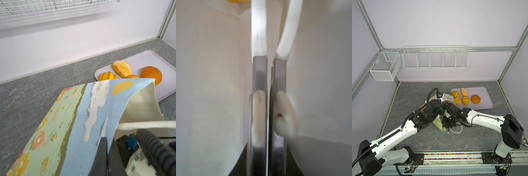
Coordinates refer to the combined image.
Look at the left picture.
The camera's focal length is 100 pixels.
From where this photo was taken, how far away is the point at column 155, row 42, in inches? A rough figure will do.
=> The camera is 23 in from the point at column 155, row 42.
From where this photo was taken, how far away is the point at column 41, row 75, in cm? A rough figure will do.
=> 54 cm from the camera.
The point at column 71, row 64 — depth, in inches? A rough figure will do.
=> The point at column 71, row 64 sits about 22 in away.
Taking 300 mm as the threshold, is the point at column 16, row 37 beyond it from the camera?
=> yes
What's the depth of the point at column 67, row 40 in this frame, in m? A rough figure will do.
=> Roughly 0.52 m from the viewpoint.
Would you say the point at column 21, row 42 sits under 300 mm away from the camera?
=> no
